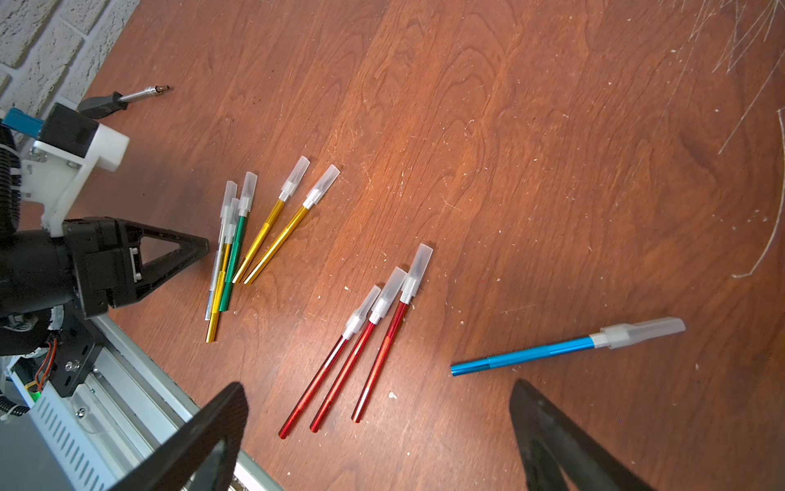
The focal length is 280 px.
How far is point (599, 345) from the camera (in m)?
0.18
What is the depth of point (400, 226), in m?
0.24
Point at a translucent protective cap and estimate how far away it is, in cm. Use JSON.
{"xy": [315, 195], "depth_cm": 26.9}
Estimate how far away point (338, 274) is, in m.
0.25
